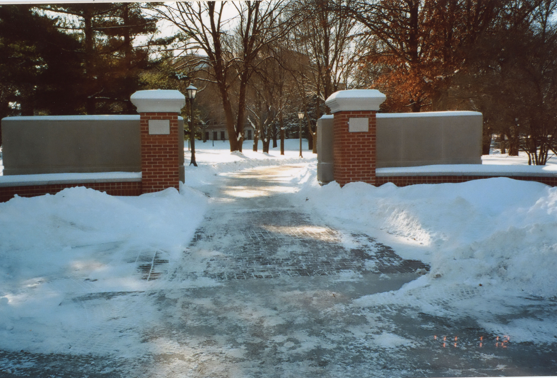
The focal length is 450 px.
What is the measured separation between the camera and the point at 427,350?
3428mm

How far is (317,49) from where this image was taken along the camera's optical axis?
110 ft

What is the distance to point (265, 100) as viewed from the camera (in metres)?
46.8

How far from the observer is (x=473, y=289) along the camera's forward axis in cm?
466

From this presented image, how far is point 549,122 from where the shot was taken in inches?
459

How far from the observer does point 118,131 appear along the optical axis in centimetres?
1131

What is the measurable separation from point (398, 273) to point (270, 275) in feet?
4.91

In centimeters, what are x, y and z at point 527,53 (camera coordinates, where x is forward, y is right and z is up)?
(1264, 689, 373)

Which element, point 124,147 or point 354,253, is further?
point 124,147

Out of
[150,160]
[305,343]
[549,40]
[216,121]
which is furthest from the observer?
[216,121]

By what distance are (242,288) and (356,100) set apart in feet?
23.5

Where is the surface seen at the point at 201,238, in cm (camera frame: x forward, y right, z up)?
(724, -123, -80)

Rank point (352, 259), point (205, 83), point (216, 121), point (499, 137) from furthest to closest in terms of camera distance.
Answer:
point (216, 121) > point (205, 83) > point (499, 137) > point (352, 259)

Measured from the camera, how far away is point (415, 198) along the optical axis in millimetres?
8831

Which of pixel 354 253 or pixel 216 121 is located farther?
pixel 216 121

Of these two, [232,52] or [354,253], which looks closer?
[354,253]

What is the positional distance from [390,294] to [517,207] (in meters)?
3.69

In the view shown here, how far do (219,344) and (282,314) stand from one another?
77 cm

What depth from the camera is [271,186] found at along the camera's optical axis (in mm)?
15327

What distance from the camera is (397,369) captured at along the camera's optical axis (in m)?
3.17

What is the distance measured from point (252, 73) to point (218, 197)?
79.6ft

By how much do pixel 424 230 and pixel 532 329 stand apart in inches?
132

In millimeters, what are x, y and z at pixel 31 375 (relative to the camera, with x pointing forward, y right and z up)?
(3132, -1713, -1294)
